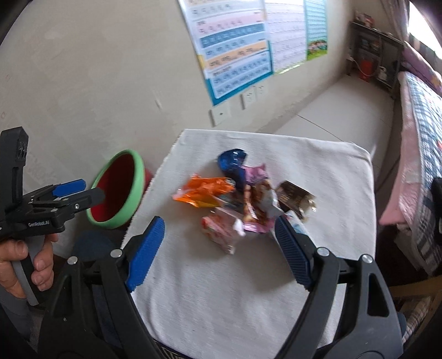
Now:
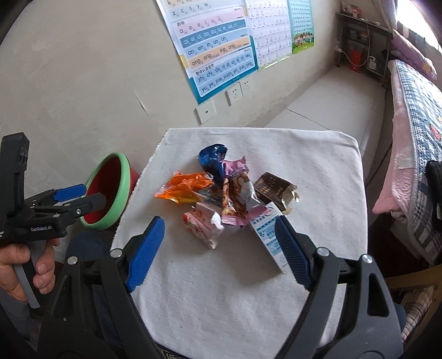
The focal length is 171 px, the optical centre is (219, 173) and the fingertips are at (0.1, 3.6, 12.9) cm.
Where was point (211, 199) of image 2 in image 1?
[231, 205]
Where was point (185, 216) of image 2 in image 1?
[204, 220]
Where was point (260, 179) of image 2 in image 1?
[280, 188]
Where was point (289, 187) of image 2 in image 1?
[306, 196]
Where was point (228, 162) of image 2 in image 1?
[248, 168]
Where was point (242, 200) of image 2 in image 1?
[263, 207]
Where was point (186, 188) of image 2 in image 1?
[206, 192]
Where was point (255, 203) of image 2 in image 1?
[276, 211]
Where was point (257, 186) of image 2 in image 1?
[276, 194]
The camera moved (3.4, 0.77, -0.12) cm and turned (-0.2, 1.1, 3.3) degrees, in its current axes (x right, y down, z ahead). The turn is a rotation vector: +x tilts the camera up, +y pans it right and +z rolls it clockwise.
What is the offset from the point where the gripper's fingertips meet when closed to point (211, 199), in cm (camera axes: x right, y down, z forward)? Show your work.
Match in image 1: (231, 205)
Lens distortion: small
Without the rotation = (231, 205) rotated by (0.2, -1.1, -3.3) degrees = (230, 204)
Disparity in x = 230 − 211 = 19 px
Pixels from centre = 230 − 219 = 11 px
Depth = (focal length × move right − pixels from centre × move ahead) ÷ disparity = (171 × 3.4 − 11 × (-0.12)) ÷ 19 = (581.4 − (-1.32)) ÷ 19 = 582.72 ÷ 19 = 30.7 cm
Right of the camera ≈ -1.5 cm
Down from the camera ≈ 4.8 cm
From the fingertips = (right, down, depth) − fingertips = (-1.5, 4.8, 30.7) − (0.1, 3.6, 12.9) = (-1.6, 1.2, 17.8) cm
If I closed now, would that point be between the fingertips? no
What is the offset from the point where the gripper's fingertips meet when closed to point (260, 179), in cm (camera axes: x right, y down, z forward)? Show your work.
Match in image 1: (280, 188)
Lens distortion: too large to triangulate
Estimated depth ≈ 32.1 cm
Right of the camera ≈ 7.9 cm
Down from the camera ≈ 1.3 cm
From the fingertips = (right, down, depth) − fingertips = (7.9, 1.3, 32.1) − (0.1, 3.6, 12.9) = (7.8, -2.3, 19.2) cm
If I closed now, would that point be between the fingertips? no
